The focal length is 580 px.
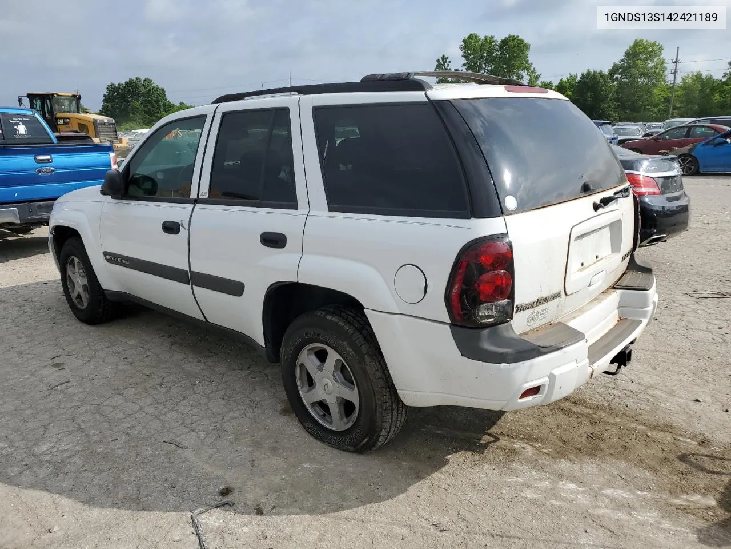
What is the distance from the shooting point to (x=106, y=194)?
4.47 m

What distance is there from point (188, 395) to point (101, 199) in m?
1.87

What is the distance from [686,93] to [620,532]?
86021 millimetres

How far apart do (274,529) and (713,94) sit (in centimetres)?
8004

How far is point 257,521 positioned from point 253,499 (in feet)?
0.54

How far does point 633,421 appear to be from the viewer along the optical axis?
3438mm

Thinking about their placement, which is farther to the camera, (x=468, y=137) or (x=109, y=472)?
(x=109, y=472)

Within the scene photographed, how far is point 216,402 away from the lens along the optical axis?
12.4ft

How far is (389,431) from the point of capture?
2984 millimetres

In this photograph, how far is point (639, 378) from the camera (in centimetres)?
398

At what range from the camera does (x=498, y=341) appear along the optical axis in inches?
98.7

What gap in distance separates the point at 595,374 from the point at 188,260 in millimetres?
2546

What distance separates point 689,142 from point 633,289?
17009mm

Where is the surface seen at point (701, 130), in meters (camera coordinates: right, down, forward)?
(10.12, -4.34, 17.58)

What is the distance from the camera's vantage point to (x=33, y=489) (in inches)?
115

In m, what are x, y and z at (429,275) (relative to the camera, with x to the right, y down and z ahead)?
(0.28, 0.01, 2.54)

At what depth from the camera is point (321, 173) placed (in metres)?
3.06

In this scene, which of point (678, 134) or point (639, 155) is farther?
point (678, 134)

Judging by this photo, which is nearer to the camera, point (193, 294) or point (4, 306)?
point (193, 294)

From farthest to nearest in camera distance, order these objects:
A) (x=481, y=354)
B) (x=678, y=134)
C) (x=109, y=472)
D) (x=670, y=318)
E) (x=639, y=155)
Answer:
(x=678, y=134), (x=639, y=155), (x=670, y=318), (x=109, y=472), (x=481, y=354)

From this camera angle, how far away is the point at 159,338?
4938 mm

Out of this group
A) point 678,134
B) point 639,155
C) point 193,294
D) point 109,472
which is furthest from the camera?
point 678,134

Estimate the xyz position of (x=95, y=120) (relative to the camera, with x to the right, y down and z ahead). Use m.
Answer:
(-12.55, -7.14, 27.09)
